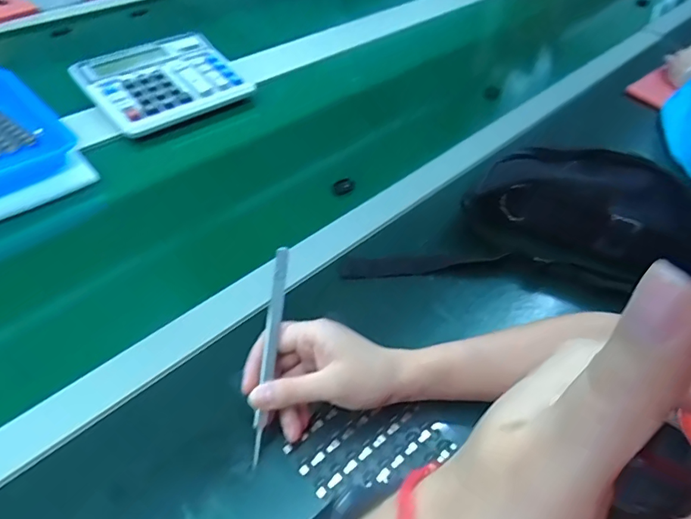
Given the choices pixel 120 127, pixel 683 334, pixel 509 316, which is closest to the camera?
pixel 683 334

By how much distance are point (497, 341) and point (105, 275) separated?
896 millimetres

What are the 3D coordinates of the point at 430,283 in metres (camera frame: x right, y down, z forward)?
(0.087, 0.024, 0.468)

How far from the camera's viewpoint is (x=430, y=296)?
45.4 centimetres

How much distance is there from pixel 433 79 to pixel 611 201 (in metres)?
1.177

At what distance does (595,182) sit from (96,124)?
612 millimetres

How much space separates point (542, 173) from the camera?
477 millimetres

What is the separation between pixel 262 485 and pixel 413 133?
1545mm

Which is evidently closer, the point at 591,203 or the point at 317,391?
the point at 317,391

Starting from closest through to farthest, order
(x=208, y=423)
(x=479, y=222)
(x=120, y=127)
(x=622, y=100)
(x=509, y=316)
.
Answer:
(x=208, y=423), (x=509, y=316), (x=479, y=222), (x=120, y=127), (x=622, y=100)

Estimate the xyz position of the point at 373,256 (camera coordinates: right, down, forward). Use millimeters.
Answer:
(30, -3, 485)

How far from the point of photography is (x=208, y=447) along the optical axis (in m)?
0.372

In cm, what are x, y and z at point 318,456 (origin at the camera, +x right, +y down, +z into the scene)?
(-1.9, 15.0, 36.1)

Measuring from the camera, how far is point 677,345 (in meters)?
0.090

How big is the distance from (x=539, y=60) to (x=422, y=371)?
134.4 centimetres

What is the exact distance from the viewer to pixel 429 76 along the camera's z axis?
1.502 metres

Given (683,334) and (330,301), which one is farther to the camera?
(330,301)

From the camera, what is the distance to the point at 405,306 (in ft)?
1.473

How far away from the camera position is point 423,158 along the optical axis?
1.807 meters

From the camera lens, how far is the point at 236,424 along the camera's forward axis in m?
0.383

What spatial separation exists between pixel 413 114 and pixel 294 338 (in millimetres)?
1464

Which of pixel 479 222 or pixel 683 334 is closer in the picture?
pixel 683 334

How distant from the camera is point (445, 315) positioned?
0.438 metres
